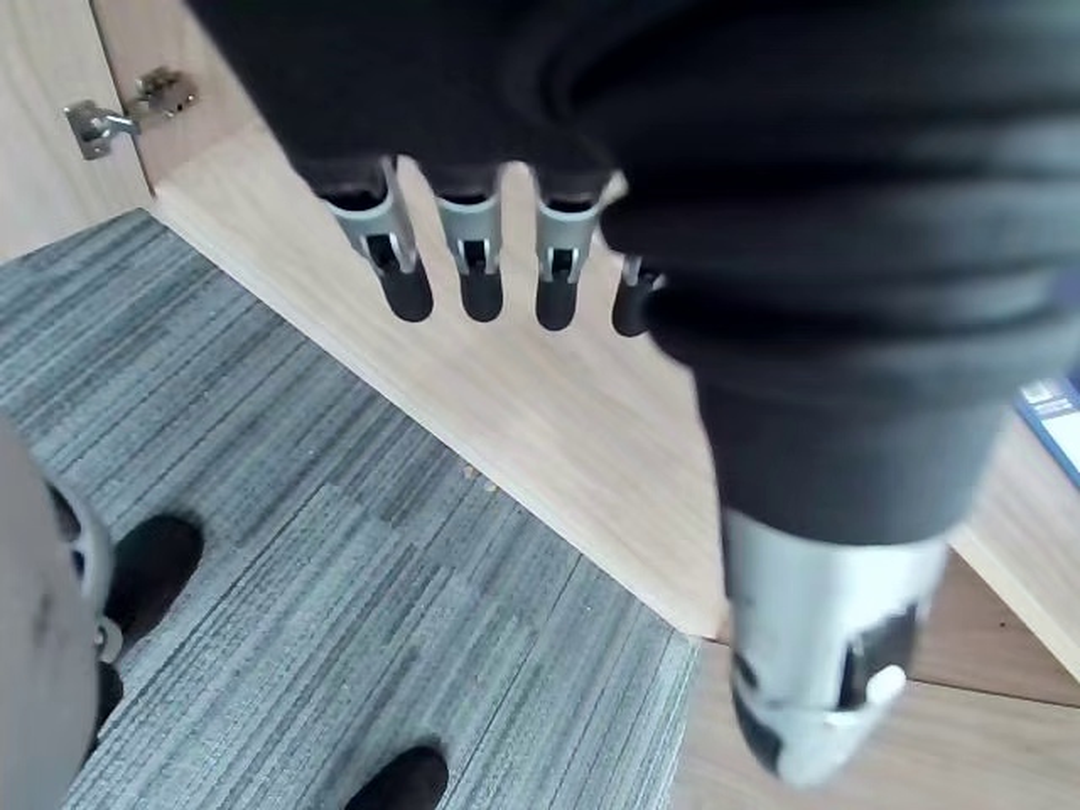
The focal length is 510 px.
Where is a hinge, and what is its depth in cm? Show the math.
Position in the image: (166, 91)
Edges: (74, 136), (194, 85)
Span in pixels = √((194 - 74)² + (136 - 85)²) = 130 px
Real span ≈ 9.5 cm
Distance from the camera = focal length · real span / span in pixels = 510 · 9.5 / 130 = 37.3 cm
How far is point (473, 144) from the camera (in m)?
0.06
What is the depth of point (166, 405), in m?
0.49
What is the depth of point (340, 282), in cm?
53.0
